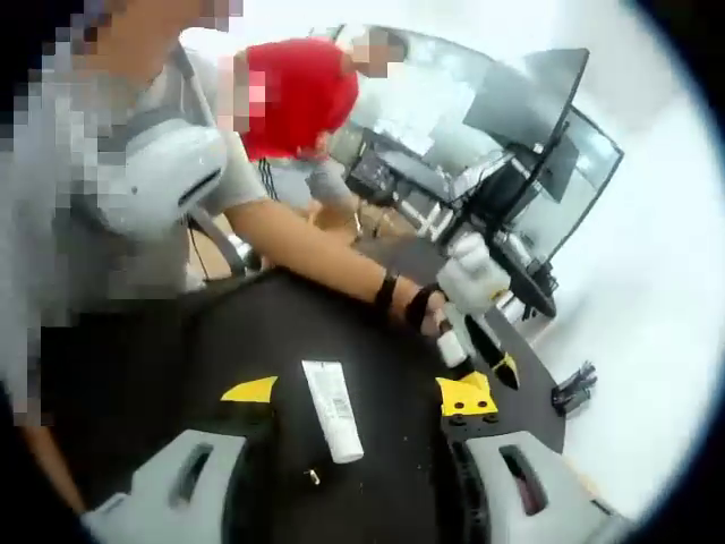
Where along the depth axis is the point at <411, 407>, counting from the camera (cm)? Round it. 26
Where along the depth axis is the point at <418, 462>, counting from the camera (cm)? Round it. 20
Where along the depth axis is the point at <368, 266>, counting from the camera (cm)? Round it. 32
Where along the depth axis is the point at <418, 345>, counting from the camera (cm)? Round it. 34
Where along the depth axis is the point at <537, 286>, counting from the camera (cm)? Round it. 104
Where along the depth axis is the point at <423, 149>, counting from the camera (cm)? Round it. 213
